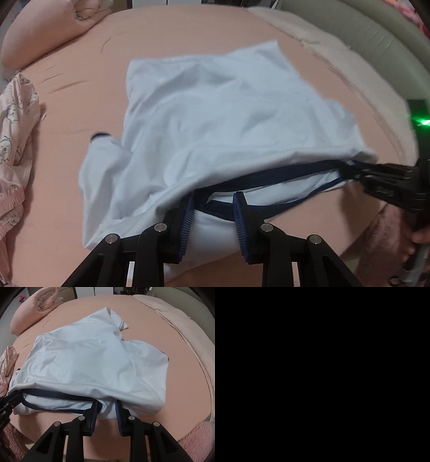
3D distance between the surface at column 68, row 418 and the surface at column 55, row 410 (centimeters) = 2.8
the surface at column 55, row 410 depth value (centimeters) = 12.2
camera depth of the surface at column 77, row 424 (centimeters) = 6.3
